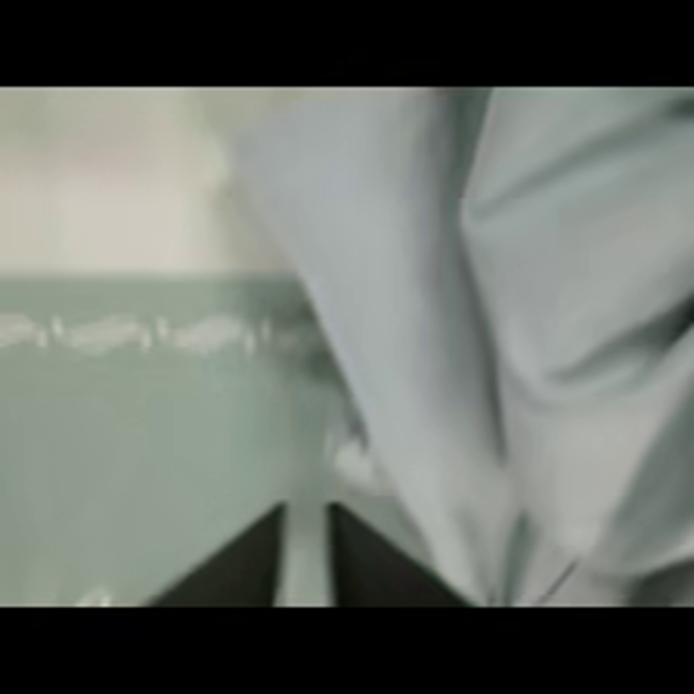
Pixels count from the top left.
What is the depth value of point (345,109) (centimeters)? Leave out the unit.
20.8
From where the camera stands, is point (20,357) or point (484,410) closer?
point (484,410)
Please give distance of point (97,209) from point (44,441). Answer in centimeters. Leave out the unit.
8.8
